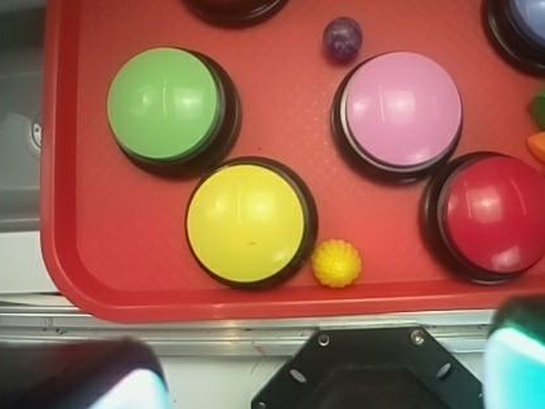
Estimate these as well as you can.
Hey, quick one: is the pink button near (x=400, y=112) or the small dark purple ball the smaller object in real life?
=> the small dark purple ball
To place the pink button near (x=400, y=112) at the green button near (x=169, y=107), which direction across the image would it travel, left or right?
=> left
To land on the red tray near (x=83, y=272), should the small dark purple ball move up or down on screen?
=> down
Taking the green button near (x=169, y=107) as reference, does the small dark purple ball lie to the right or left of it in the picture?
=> right
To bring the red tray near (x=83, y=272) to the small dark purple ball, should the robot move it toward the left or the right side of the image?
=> right
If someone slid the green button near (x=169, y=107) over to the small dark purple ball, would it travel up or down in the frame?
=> up
